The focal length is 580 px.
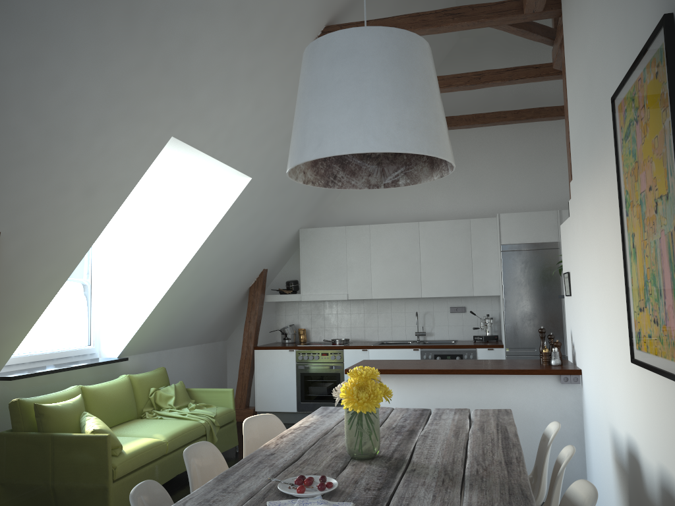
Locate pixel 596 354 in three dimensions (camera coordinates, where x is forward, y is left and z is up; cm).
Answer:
(347, -154, -61)

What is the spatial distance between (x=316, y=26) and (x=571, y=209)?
7.80ft

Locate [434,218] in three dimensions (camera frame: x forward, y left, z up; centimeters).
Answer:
(742, -123, 44)

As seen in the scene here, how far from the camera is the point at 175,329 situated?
6.29 metres

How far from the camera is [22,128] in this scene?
9.72ft

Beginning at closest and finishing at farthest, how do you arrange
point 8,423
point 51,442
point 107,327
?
point 51,442 → point 8,423 → point 107,327

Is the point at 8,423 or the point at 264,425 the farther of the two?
the point at 8,423

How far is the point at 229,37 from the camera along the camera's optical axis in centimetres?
380

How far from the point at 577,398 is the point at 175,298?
12.2 feet

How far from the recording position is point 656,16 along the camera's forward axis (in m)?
2.05

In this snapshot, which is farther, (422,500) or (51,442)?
(51,442)

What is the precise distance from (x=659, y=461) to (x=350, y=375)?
1.25 meters

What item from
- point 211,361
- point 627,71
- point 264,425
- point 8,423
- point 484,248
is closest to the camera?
point 627,71

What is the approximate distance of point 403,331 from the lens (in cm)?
741

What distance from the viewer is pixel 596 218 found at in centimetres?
326

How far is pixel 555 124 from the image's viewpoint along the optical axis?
282 inches

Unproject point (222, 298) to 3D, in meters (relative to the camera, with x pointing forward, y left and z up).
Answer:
(6.79, 1.34, -0.52)

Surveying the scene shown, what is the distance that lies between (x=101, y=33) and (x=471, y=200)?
524 cm

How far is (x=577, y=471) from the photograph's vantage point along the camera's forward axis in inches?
159

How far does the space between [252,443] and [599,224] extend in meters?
2.23

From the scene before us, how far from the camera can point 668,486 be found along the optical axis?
2.17 m

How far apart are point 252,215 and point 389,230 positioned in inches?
74.5

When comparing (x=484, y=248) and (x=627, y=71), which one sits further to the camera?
(x=484, y=248)
